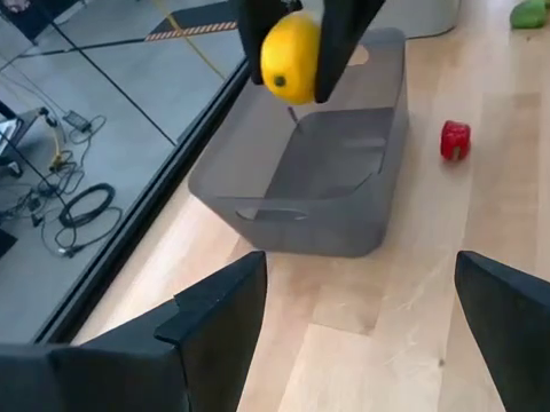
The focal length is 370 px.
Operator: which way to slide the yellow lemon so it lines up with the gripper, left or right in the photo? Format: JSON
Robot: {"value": "right"}
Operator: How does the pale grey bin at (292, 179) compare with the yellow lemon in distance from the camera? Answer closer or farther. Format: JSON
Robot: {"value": "farther"}
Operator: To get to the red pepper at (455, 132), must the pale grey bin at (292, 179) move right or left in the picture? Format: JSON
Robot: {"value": "right"}
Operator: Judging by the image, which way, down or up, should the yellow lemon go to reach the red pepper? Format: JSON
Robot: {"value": "down"}
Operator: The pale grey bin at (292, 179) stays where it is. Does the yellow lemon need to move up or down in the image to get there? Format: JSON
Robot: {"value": "down"}
